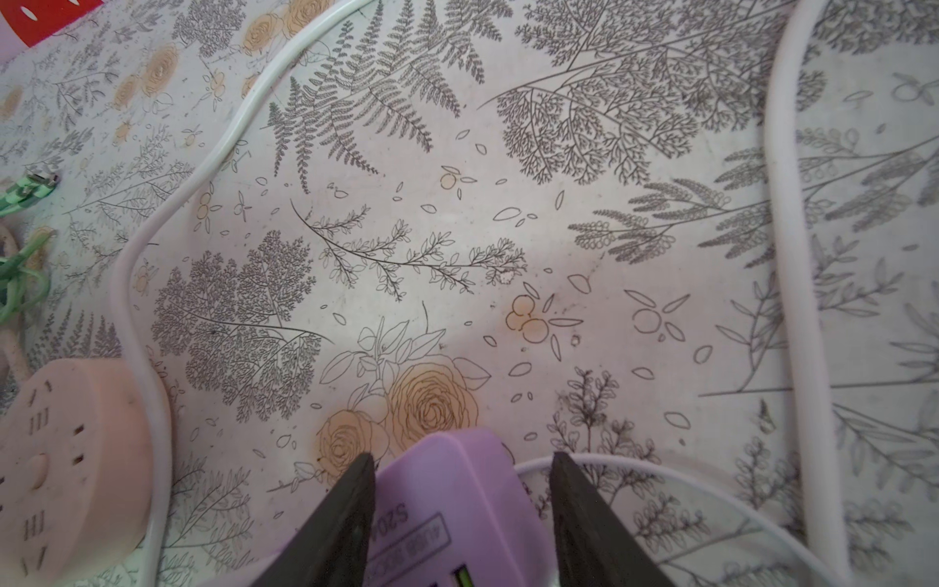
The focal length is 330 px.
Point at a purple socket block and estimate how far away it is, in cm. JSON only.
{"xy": [455, 510], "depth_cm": 8.6}
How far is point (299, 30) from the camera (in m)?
0.21
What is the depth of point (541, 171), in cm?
13.2
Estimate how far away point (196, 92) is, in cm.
23.2
